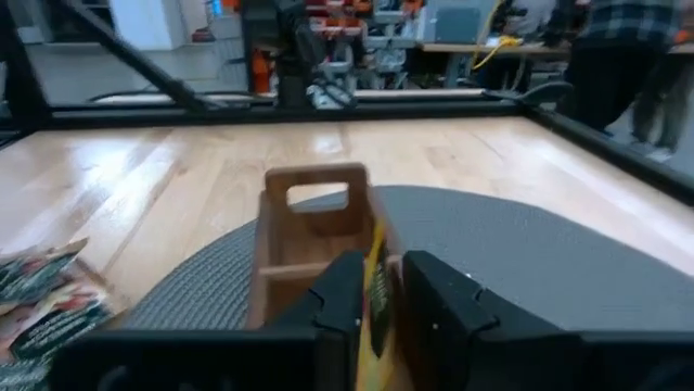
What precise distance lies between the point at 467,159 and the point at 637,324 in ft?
0.79

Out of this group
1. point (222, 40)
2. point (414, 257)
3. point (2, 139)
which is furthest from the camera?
point (222, 40)

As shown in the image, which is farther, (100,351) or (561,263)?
(561,263)

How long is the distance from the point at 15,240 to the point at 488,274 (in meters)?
0.36

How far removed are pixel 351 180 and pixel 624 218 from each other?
243 millimetres

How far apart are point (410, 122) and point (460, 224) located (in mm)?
271

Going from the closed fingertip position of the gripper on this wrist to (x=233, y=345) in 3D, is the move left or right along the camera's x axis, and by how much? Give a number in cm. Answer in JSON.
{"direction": "left", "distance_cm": 2.2}

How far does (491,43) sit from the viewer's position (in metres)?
1.87

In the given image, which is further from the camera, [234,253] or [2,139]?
[2,139]

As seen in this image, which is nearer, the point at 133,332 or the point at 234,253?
the point at 133,332

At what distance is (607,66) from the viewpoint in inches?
57.17

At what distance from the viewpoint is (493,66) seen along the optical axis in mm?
2084

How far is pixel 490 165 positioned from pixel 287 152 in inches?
9.26

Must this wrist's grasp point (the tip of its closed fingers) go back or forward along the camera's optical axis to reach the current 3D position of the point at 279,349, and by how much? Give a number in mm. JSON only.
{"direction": "back", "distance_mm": 73}

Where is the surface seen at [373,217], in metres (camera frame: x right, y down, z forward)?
(0.016, 0.012, 0.221)

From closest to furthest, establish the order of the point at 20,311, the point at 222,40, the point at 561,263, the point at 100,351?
the point at 100,351 → the point at 20,311 → the point at 561,263 → the point at 222,40

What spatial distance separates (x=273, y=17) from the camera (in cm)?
44.4

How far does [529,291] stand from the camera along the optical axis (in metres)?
0.23

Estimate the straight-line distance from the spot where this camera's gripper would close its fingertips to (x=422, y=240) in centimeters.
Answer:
17.0

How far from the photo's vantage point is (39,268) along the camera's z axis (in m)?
0.22

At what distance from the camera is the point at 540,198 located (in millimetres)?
331

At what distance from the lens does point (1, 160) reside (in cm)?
39.9

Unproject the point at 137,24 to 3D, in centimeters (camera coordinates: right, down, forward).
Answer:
(-223.6, -183.6, 369.3)

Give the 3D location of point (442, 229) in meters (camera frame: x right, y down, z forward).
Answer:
(0.076, 0.025, 0.285)

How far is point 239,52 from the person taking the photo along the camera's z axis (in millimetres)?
2106

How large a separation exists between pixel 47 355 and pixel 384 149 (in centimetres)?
35.2

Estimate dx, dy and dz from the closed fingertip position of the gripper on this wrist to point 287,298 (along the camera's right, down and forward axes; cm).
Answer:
(-4.1, 3.1, 6.5)
